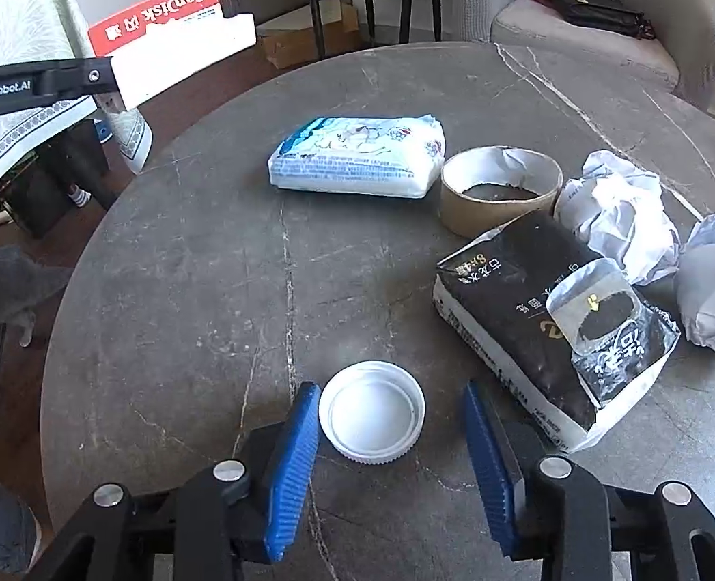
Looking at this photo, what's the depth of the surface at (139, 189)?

The surface at (139, 189) sits 21.6 centimeters from the camera.

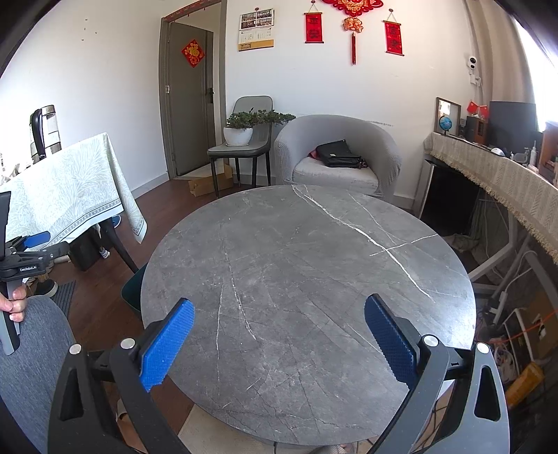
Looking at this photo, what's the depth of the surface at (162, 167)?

The surface at (162, 167) sits 211.5 centimeters from the camera.

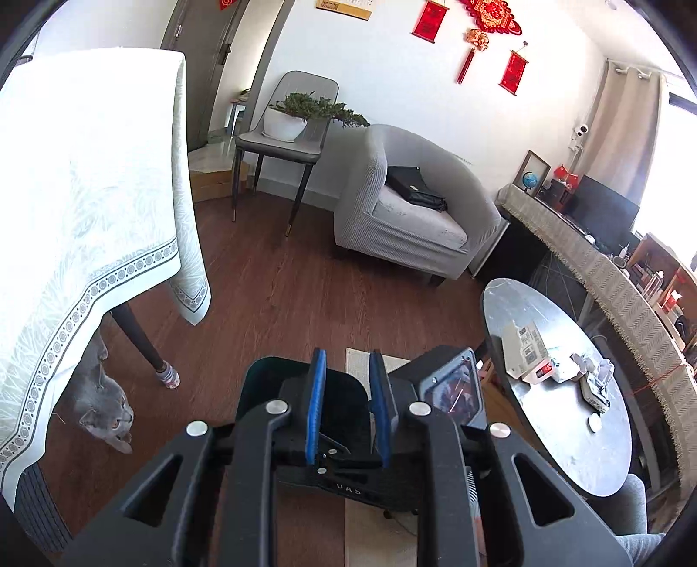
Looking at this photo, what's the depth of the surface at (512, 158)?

The surface at (512, 158) sits 141.3 centimeters from the camera.

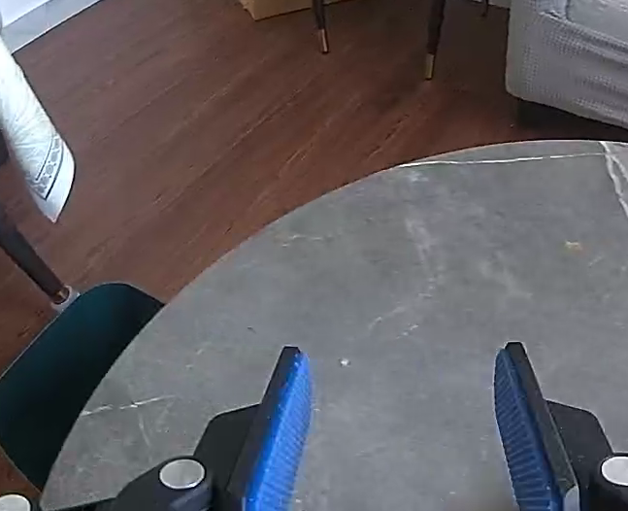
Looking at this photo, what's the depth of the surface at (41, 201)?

The surface at (41, 201) sits 65.6 centimeters from the camera.

